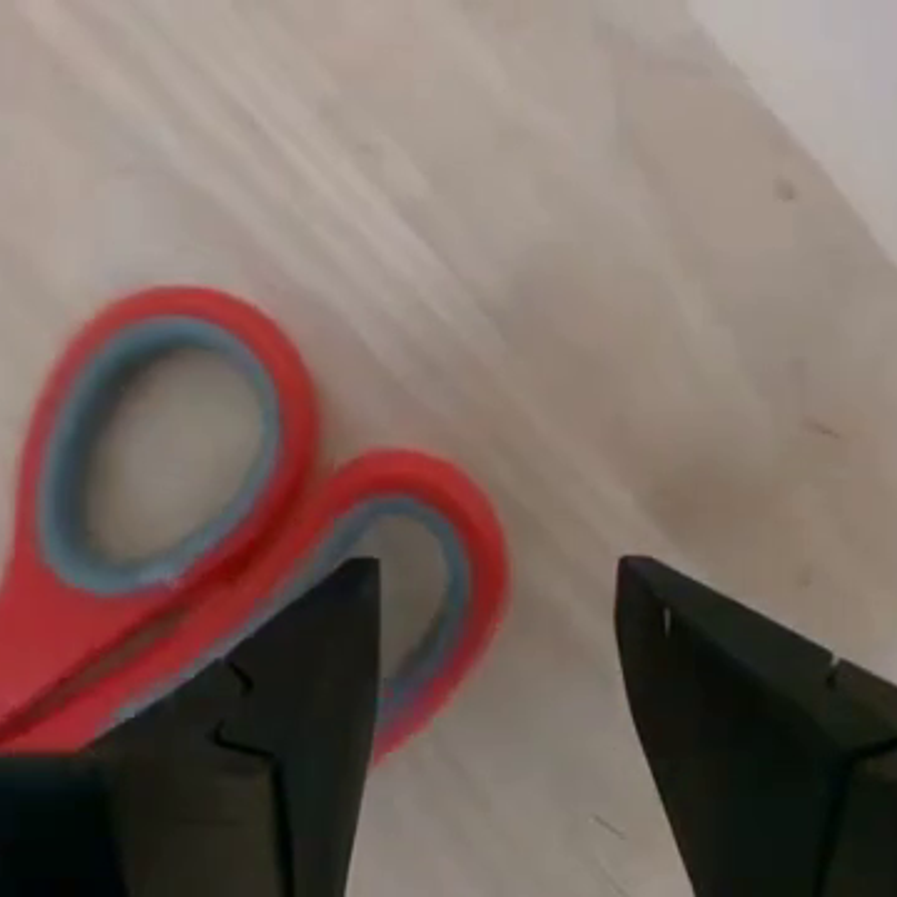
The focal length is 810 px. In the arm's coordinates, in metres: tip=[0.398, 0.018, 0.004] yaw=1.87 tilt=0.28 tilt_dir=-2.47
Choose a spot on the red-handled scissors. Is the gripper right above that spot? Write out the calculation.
Red-handled scissors: pixel (203, 564)
Going straight down, the gripper lands at: (492, 577)
Gap right in the image ~ -0.041 m
Gap up in the image ~ 0.001 m
Image right, in the arm's axes = (cos(yaw), sin(yaw)) = (cos(1.87), sin(1.87)) = (-0.295, 0.956)
Image up, in the arm's axes = (-sin(yaw), cos(yaw)) = (-0.956, -0.295)
Move = gap right * image right + gap up * image up = -0.041 * (-0.295, 0.956) + 0.001 * (-0.956, -0.295) = (0.011, -0.039) m
Target = tip + move = (0.398, 0.018) + (0.011, -0.039) = (0.409, -0.021) m
Length of the move = sqrt(0.011**2 + (-0.039)**2) = 0.041 m
Lined up (within 0.02 m)? 0.041 >= 0.02, so no
